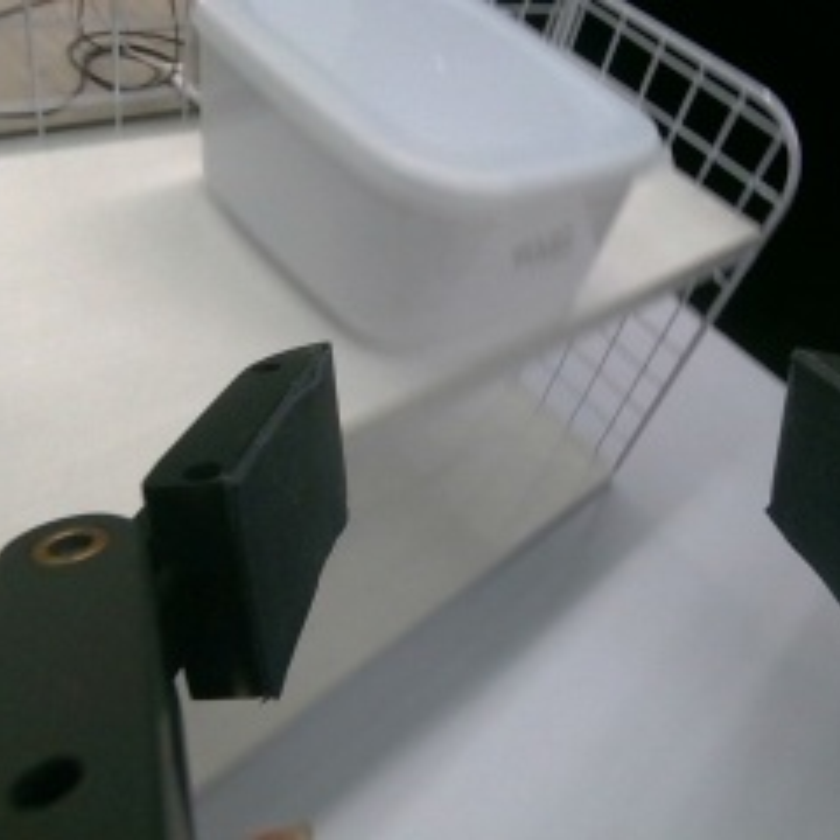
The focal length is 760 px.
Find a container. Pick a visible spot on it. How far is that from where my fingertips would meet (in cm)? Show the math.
Where the fingertips would meet: pixel (544, 387), depth ≈ 10.8 cm
Container: pixel (425, 152), depth ≈ 19.5 cm
Ahead = object depth − fingertip depth = 19.5 − 10.8 = 8.7 cm
Right of the fingertips ≈ -2.7 cm
Down from the fingertips ≈ -6.4 cm
Total distance = √(ahead² + right² + down²) = √(8.7² + (-2.7)² + (-6.4)²) = 11.1 cm
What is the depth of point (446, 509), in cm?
42.9
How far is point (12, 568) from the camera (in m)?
0.068
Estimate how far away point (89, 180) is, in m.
0.253
